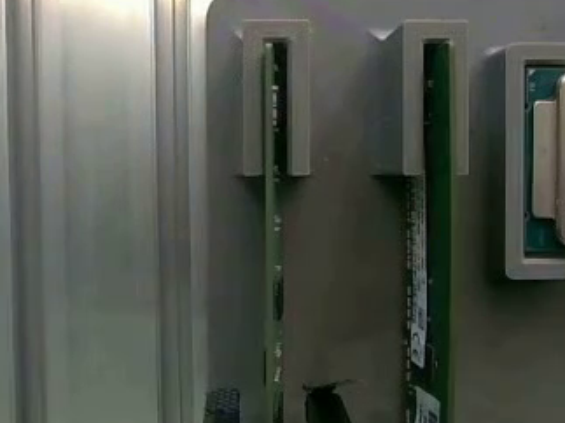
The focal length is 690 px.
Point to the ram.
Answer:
(273, 271)

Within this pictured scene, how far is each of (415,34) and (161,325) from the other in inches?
3.89

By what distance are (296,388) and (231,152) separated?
0.209 ft

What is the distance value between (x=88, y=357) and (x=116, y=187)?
1.82 inches

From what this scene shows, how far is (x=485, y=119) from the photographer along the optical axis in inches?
7.08

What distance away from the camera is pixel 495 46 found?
0.592 feet

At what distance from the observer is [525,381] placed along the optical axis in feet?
0.611

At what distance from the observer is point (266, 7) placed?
0.177m

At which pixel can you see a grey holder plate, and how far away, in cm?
[350, 287], 18.1 cm

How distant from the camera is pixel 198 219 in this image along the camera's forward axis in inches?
7.22

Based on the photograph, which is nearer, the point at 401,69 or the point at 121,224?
the point at 401,69

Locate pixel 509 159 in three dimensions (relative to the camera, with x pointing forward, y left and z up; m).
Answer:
(0.173, -0.056, 0.013)

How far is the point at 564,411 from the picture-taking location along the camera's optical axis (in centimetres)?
18.8

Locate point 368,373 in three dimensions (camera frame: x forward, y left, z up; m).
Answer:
(0.182, -0.022, -0.042)

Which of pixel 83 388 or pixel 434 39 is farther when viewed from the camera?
pixel 83 388

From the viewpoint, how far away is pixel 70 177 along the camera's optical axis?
0.594 ft

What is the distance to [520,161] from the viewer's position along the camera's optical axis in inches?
6.75

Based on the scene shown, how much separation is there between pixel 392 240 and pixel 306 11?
2.50 inches
